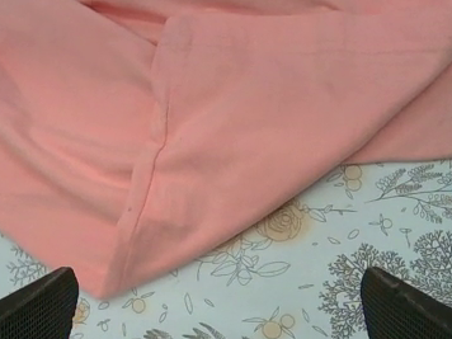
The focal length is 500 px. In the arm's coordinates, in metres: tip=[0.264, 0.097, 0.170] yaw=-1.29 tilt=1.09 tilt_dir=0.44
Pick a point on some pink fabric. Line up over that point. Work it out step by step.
Pink fabric: at (127, 122)
Where the gripper would land: (299, 294)
Error right in the picture: about -0.114 m
Error up in the picture: about 0.119 m
Picture right, in the arm's axes = (cos(yaw), sin(yaw)) = (cos(-1.29), sin(-1.29)) = (0.277, -0.961)
Picture up, in the arm's axes = (-sin(yaw), cos(yaw)) = (0.961, 0.277)
Move = error right * picture right + error up * picture up = -0.114 * (0.277, -0.961) + 0.119 * (0.961, 0.277) = (0.083, 0.143) m
New position = tip + move = (0.264, 0.097) + (0.083, 0.143) = (0.347, 0.240) m
Length of the move = sqrt(0.083^2 + 0.143^2) = 0.165 m
Lined up to begin with (within 0.02 m)? 0.165 >= 0.02, so no
